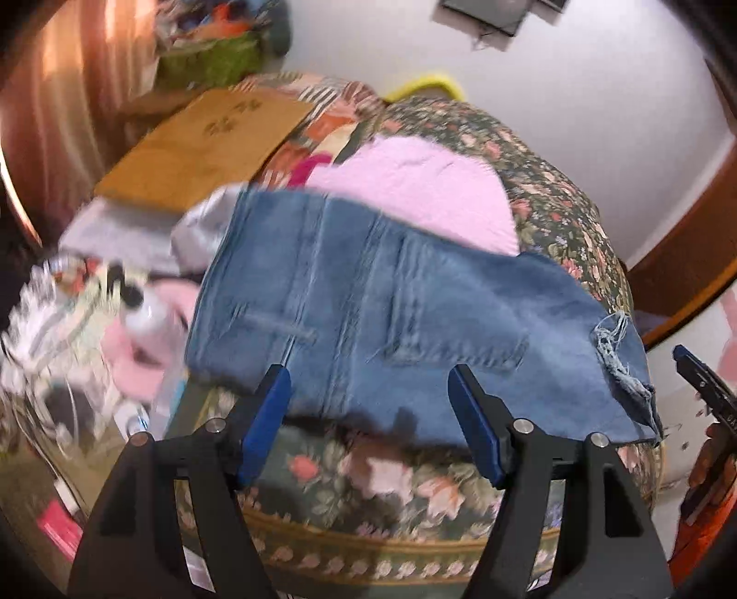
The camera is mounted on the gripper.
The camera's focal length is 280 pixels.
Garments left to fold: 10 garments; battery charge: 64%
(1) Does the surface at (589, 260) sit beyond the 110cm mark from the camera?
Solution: No
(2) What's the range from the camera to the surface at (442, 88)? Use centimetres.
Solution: 117.4
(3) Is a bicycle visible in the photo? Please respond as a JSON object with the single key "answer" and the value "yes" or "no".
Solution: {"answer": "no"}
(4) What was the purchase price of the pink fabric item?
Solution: The photo cannot show this.
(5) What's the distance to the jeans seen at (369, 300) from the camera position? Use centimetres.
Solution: 19.9
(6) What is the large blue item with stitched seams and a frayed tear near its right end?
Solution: It is a denim garment that appears to be a pair of jeans.
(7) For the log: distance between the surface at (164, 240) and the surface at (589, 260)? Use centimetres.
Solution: 79.1
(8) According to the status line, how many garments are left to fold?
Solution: 10 garments
